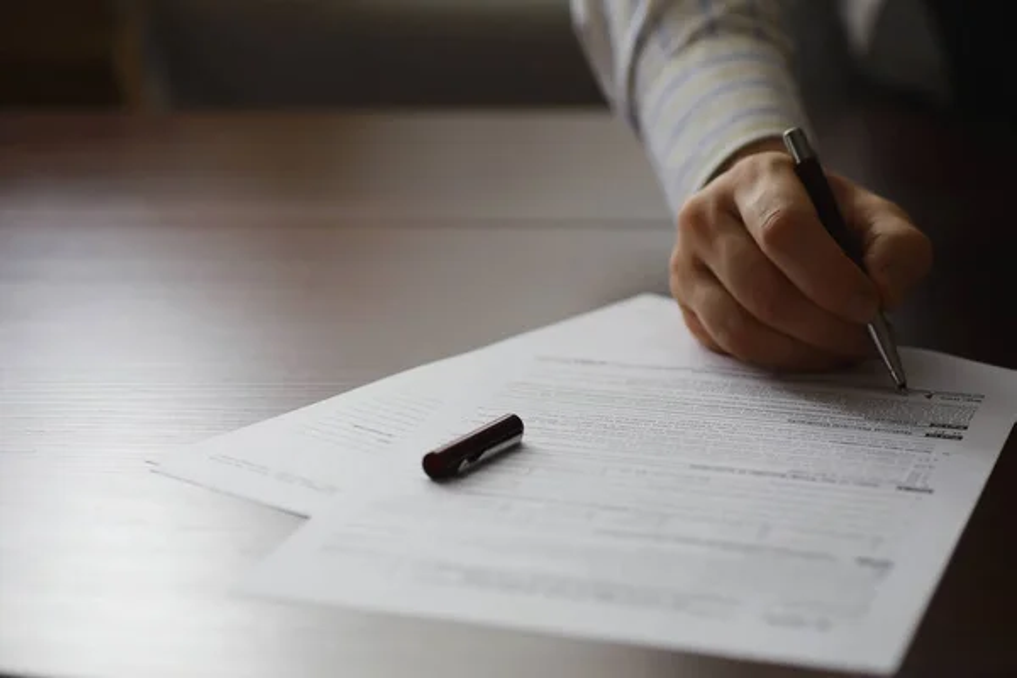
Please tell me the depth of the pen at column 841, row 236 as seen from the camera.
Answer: 90.1 cm.
